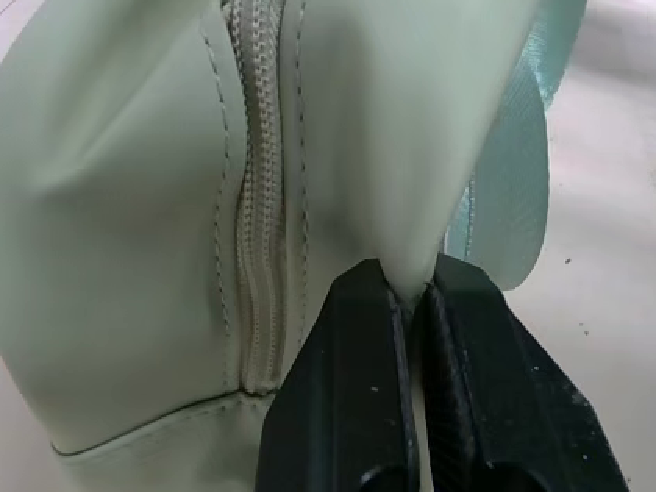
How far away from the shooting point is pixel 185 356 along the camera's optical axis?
0.362 ft

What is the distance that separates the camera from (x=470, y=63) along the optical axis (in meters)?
0.084

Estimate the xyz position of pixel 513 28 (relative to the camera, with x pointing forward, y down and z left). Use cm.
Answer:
(8.8, -3.2, -2.7)

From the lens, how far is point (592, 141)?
0.310 metres

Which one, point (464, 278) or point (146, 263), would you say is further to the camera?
point (146, 263)

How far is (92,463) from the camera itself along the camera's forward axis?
0.124 metres

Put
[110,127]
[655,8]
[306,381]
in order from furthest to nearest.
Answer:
1. [655,8]
2. [110,127]
3. [306,381]

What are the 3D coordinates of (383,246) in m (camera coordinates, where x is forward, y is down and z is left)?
(0.085, 0.000, -0.008)

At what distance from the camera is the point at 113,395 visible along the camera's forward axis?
0.112 meters

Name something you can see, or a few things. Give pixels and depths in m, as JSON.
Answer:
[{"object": "zipper", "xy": [256, 181], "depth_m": 0.097}]

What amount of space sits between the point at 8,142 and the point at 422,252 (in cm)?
6.7

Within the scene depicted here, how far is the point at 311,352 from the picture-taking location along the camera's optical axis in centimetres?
7.0

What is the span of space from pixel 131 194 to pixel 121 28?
29 millimetres

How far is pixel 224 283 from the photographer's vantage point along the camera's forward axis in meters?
0.105

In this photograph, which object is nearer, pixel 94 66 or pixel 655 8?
pixel 94 66

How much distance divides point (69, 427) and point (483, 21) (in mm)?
101

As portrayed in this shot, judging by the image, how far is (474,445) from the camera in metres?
0.061

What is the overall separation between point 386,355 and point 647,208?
259 mm
